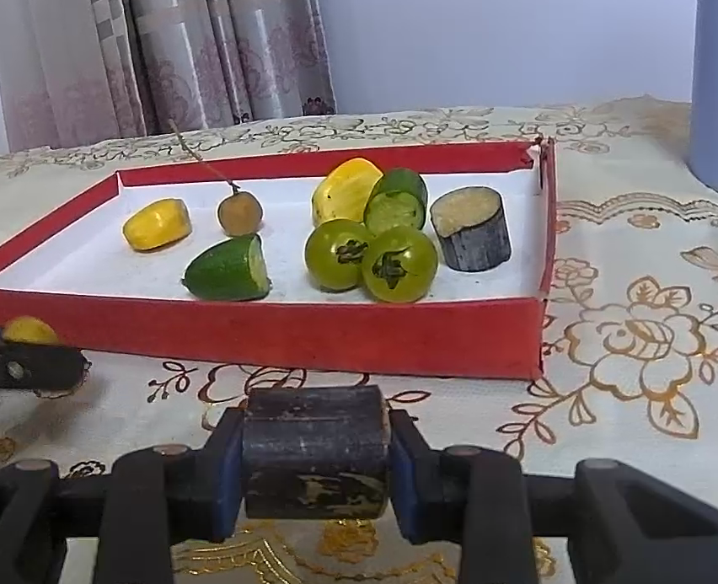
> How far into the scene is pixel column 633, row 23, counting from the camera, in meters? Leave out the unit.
0.92
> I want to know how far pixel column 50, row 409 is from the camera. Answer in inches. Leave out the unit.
10
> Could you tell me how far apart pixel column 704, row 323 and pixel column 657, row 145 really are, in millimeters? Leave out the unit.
249
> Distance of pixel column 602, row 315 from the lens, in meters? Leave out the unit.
0.26
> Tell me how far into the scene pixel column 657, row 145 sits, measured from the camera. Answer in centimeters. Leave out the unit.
44
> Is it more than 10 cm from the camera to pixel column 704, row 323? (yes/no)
yes
